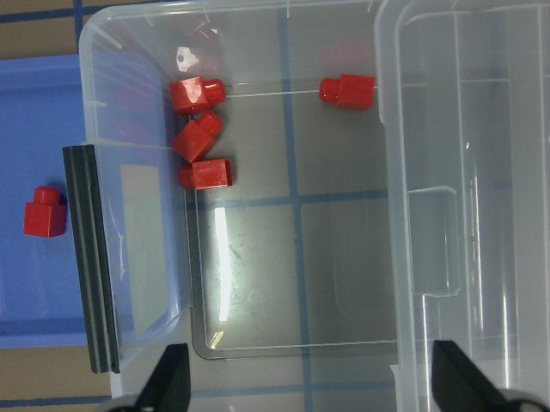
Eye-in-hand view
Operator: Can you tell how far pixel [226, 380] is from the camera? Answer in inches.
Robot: about 19.6 inches
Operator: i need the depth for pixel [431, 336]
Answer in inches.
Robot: about 17.7 inches
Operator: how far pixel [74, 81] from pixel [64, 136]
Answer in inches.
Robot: about 2.6 inches
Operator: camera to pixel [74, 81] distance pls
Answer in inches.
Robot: about 18.4 inches
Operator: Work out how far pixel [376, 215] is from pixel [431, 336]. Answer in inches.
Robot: about 5.9 inches
